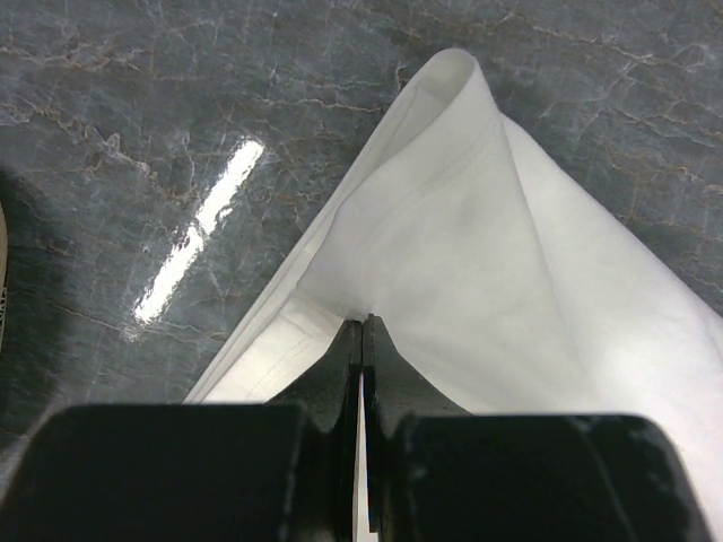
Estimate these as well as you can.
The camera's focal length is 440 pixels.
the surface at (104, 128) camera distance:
16 centimeters
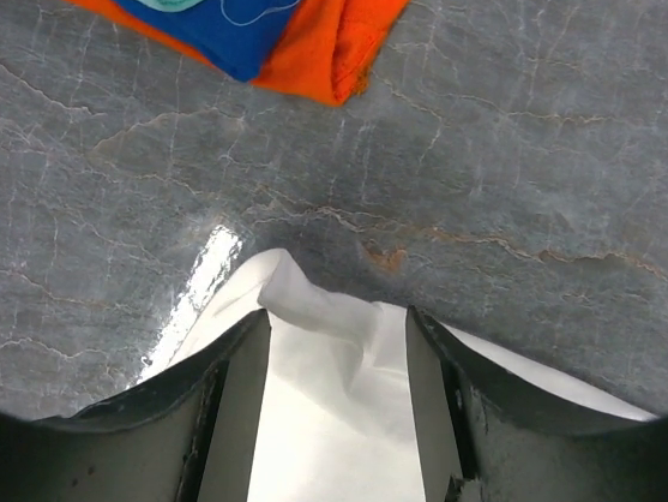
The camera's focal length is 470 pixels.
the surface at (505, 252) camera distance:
20 centimeters
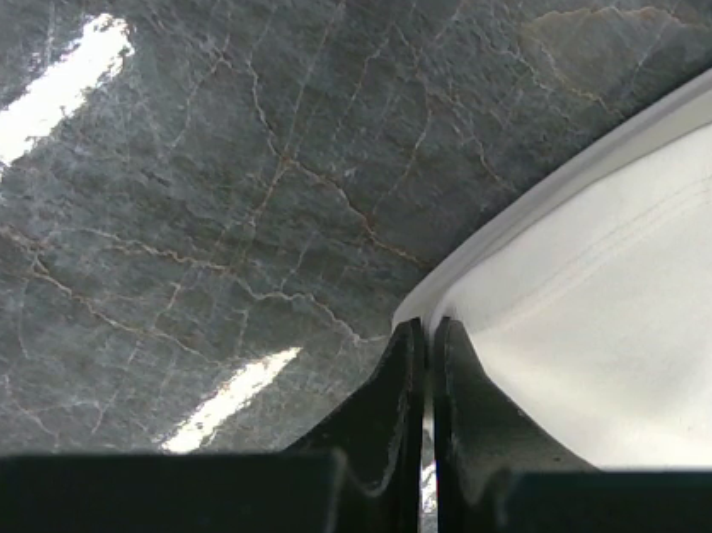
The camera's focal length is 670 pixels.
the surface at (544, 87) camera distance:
15 centimeters
